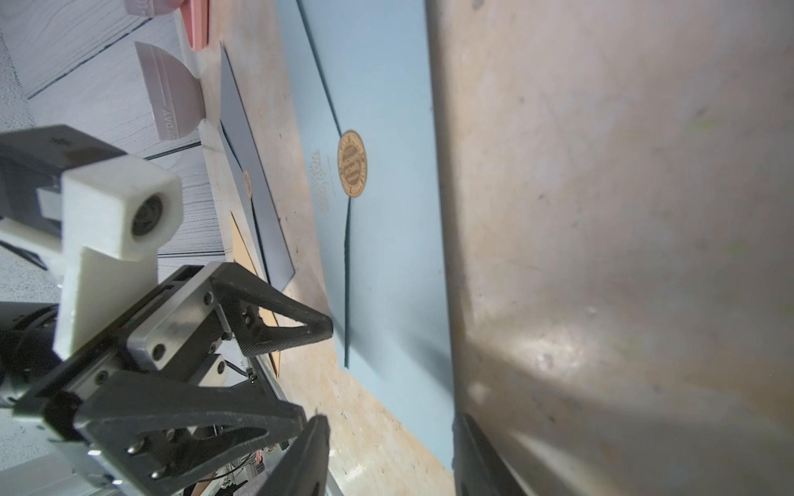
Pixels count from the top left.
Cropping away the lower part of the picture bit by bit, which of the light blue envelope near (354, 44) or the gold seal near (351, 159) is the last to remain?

the light blue envelope

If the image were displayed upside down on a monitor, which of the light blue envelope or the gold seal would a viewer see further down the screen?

the light blue envelope

